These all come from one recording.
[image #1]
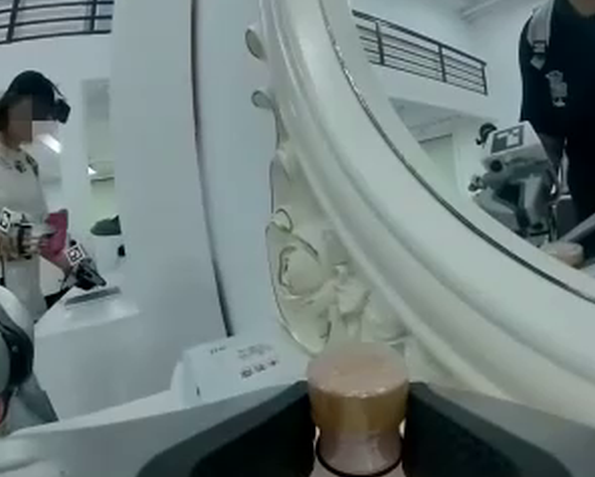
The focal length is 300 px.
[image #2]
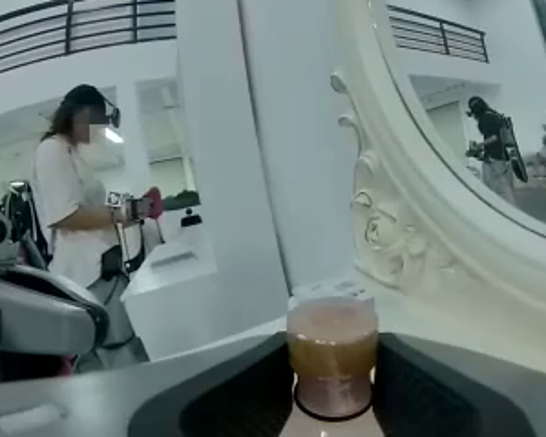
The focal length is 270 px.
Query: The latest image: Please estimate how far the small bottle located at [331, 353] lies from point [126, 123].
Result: Roughly 3324 millimetres
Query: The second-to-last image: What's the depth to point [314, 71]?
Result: Roughly 193 millimetres
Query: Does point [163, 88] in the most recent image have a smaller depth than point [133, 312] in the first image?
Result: No
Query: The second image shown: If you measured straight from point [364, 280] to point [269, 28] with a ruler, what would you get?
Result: Roughly 715 millimetres
